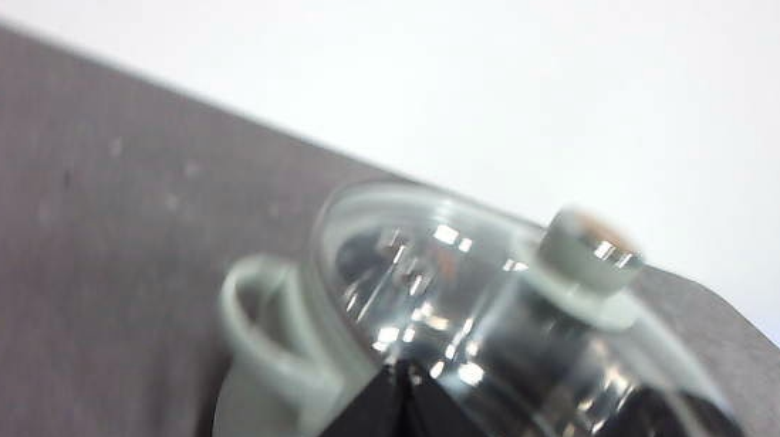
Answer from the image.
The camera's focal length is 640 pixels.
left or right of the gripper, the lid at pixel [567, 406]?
Right.

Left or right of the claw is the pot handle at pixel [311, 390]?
Left.

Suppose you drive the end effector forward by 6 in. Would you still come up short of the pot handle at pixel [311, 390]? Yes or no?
No.

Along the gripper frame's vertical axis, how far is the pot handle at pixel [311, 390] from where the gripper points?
Down: 5 cm.

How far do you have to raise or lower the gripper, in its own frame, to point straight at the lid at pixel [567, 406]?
Down: 17 cm.

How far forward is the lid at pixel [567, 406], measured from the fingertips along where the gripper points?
About 24 cm.

